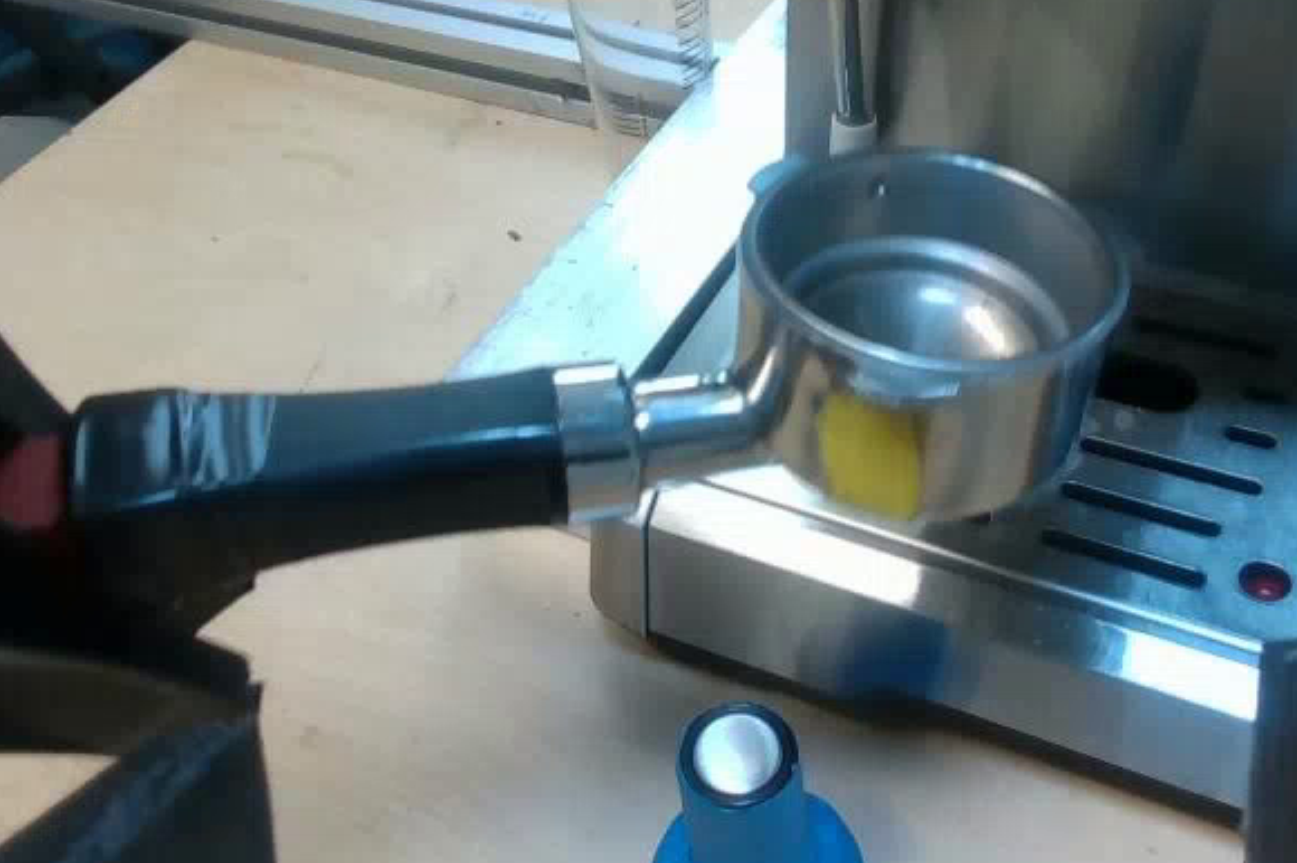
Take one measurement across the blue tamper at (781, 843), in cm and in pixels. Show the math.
True span ≈ 4.6 cm
Opposite edges: (660, 843), (855, 843)
Span in pixels = 855 - 660 = 195 px
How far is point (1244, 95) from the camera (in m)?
0.331
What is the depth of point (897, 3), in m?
0.353
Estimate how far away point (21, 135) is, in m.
1.153
